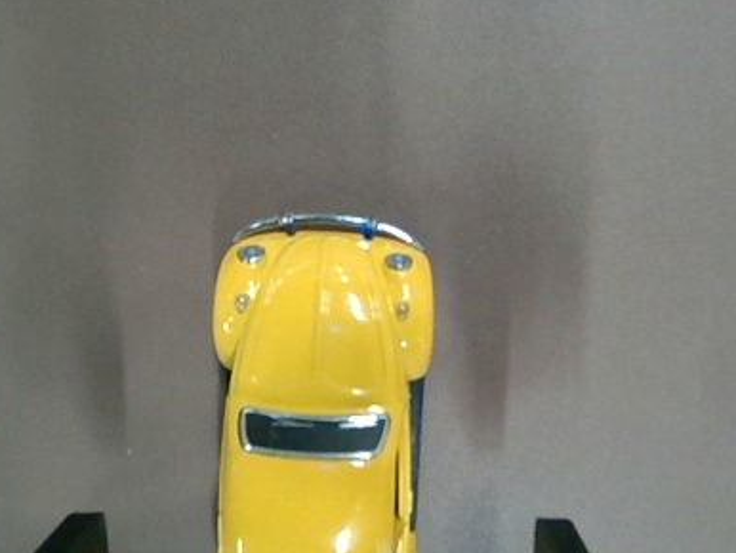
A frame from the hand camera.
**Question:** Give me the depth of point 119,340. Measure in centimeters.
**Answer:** 17.4 centimeters

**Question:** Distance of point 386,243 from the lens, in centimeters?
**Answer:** 15.8 centimeters

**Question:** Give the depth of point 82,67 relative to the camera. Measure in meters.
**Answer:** 0.163 meters

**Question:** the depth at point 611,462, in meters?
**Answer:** 0.178 meters

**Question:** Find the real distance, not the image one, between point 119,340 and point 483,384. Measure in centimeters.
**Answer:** 8.7 centimeters

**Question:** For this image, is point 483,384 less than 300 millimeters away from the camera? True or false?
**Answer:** True

